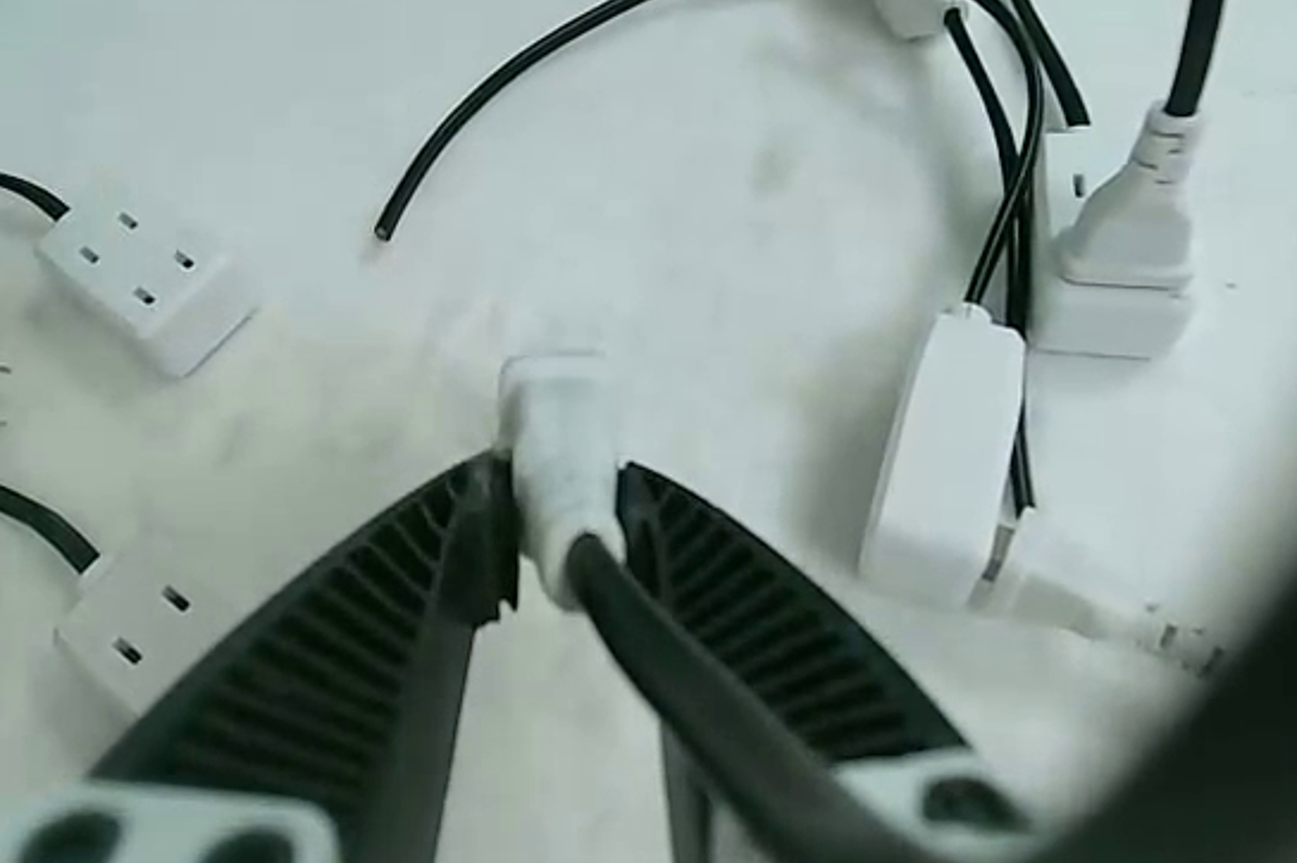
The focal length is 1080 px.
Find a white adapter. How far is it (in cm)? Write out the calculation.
Location: (153, 275)
Opposite edges: (71, 209), (225, 337)
Span in the image = √((225 - 71)² + (337 - 209)²) = 200 px
True span ≈ 4.8 cm
Depth = focal length × true span / span in the image = 1080 × 4.8 / 200 = 25.9 cm
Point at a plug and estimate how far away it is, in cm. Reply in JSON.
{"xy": [144, 621], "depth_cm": 21.8}
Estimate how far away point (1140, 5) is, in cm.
27.6
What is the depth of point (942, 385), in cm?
20.7
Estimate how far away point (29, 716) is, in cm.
23.6
